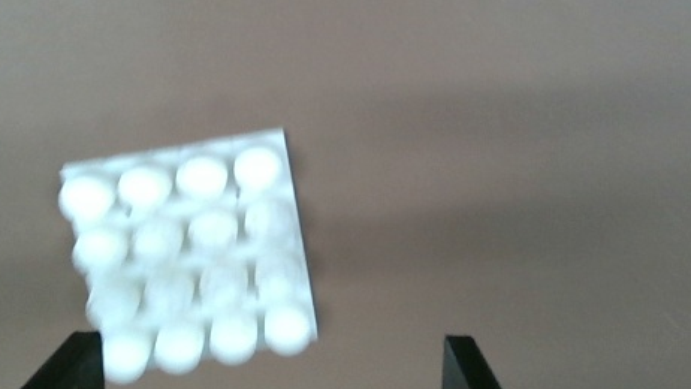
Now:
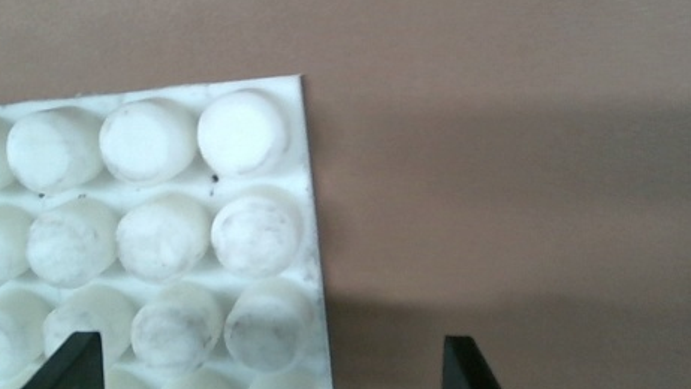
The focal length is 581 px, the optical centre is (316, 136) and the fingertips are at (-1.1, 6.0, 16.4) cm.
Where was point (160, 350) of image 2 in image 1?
[218, 295]
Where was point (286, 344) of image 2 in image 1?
[288, 284]
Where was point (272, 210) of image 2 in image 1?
[278, 209]
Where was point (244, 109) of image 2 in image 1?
[259, 156]
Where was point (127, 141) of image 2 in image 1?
[195, 178]
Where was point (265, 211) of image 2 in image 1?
[274, 210]
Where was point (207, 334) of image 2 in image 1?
[242, 284]
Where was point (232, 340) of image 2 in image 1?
[259, 284]
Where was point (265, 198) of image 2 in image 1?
[273, 203]
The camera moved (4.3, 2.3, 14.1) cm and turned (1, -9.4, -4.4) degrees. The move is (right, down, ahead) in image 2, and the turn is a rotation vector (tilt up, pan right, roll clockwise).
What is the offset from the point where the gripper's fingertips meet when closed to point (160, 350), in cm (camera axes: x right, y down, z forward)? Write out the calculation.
Same point in image 1: (218, 295)
Lens distortion: small
With the camera's turn undone = (218, 295) rotated by (-1, 9.4, 4.4) degrees = (302, 299)
Disparity in x = 302 - 160 = 142 px
Pixels from centre = 302 - 316 = -14 px
Depth = (focal length * move right - pixels from centre * move ahead) / disparity = (581 * 4.3 - (-14) * 14.1) / 142 = (2498.3 - (-197.4)) / 142 = 2695.7 / 142 = 19.0 cm
Right of the camera = (x - centre x) * depth / focal length = (160 - 316) * 19.0 / 581 = -5.1 cm
Down from the camera = (y - centre y) * depth / focal length = (350 - 136) * 19.0 / 581 = 7.0 cm
From the fingertips = (right, down, depth) - fingertips = (-5.1, 7.0, 19.0) - (-1.1, 6.0, 16.4) = (-4.0, 1.0, 2.6) cm
Between the fingers? no
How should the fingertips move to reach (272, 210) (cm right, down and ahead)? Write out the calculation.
Same point in image 1: (278, 209)
Lens distortion: small
With the camera's turn undone = (278, 209) rotated by (-1, 9.4, 4.4) degrees = (368, 220)
Disparity in x = 368 - 272 = 96 px
Pixels from centre = 368 - 316 = 52 px
Depth = (focal length * move right - pixels from centre * move ahead) / disparity = (581 * 4.3 - 52 * 14.1) / 96 = (2498.3 - 733.2) / 96 = 1765.1 / 96 = 18.4 cm
Right of the camera = (x - centre x) * depth / focal length = (272 - 316) * 18.4 / 581 = -1.4 cm
Down from the camera = (y - centre y) * depth / focal length = (210 - 136) * 18.4 / 581 = 2.3 cm
From the fingertips = (right, down, depth) - fingertips = (-1.4, 2.3, 18.4) - (-1.1, 6.0, 16.4) = (-0.3, -3.7, 2.0) cm
Between the fingers? no
